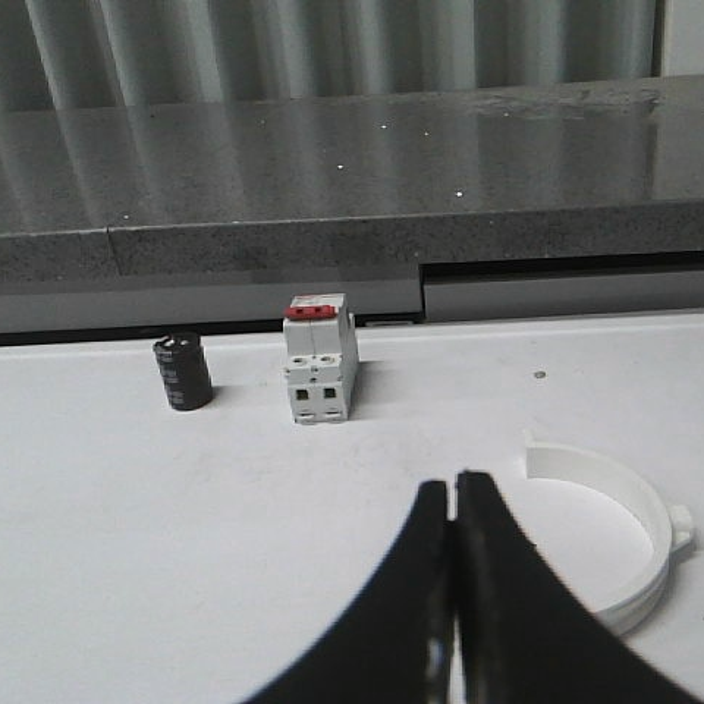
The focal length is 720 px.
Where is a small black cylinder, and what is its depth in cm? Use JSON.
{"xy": [179, 352], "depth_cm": 47.5}
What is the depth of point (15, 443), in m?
0.475
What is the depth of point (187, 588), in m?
0.352
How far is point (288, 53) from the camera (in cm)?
102.9
